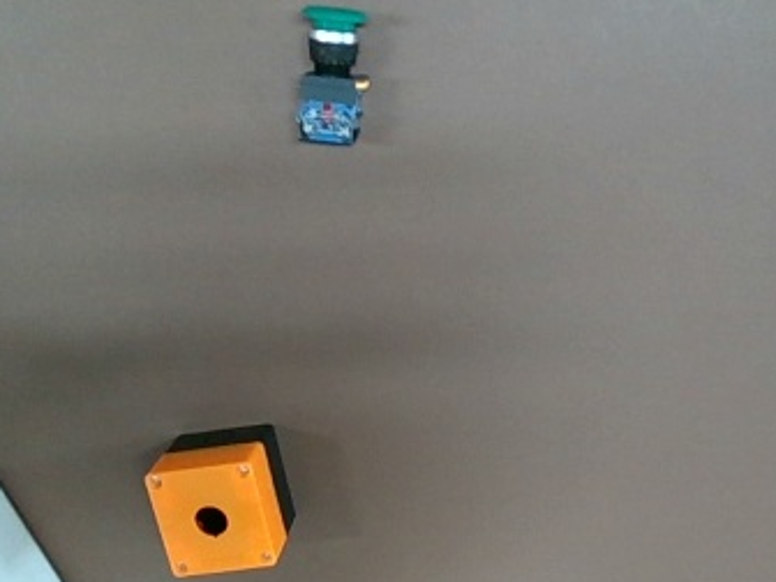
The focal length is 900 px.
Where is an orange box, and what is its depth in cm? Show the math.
Position in the image: (220, 488)
Endpoints: (211, 433), (228, 568)
Size in the image = √((228 − 211)² + (568 − 433)²) = 136 px
Physical size ≈ 9.4 cm
Distance = focal length × physical size ÷ size in the image = 900 × 9.4 ÷ 136 = 62.2 cm
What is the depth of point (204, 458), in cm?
59.3
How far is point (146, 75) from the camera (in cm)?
55.3
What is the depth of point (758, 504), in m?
0.65
